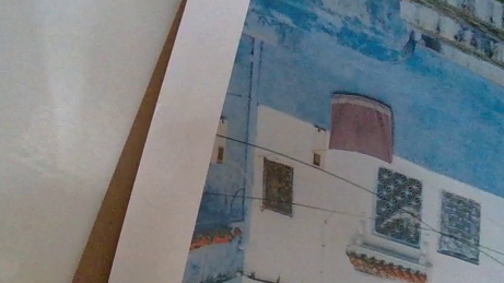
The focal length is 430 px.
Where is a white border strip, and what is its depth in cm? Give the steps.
Pixel: (160, 221)
Edges: (133, 190), (198, 206)
Span in the image = √((198 - 133)² + (206 - 190)²) = 67 px
True span ≈ 1.6 cm
Distance = focal length · true span / span in the image = 430 · 1.6 / 67 = 10.3 cm
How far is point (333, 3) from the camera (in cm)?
13.3
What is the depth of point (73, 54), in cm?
10.5
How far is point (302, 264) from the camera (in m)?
0.12
